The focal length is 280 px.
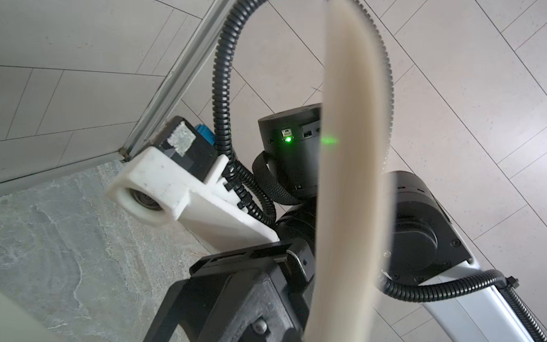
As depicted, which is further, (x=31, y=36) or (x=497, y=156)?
(x=497, y=156)

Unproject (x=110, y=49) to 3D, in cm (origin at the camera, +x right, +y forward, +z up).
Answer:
(-23.4, 44.1, 16.5)

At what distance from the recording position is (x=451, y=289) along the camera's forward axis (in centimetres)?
19.7

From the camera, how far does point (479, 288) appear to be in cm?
20.0

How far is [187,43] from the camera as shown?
1.832ft

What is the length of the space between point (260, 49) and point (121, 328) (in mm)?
495

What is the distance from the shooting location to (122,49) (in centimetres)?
45.8

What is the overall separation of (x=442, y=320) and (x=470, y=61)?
418 mm

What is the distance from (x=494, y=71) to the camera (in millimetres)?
435

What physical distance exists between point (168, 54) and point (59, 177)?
28.0 centimetres

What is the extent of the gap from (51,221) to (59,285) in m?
0.104

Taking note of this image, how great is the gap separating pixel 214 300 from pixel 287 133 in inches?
4.50

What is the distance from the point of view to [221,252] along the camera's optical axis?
18.6 centimetres

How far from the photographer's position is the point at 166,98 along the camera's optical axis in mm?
619

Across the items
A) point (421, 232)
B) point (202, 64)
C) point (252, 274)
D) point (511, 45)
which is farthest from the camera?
point (202, 64)

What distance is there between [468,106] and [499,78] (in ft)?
0.196

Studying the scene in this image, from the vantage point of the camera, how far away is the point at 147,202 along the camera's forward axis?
150 mm

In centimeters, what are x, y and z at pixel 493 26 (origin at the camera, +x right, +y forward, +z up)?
(36.1, 42.1, 21.9)

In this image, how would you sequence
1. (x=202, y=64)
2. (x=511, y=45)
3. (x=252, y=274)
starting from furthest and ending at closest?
(x=202, y=64) > (x=511, y=45) > (x=252, y=274)

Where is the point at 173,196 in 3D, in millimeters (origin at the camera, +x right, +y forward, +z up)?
(-48, 142, -12)

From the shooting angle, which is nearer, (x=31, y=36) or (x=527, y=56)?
(x=31, y=36)

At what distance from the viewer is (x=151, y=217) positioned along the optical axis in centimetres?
15.4

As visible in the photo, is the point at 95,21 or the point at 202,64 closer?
the point at 95,21
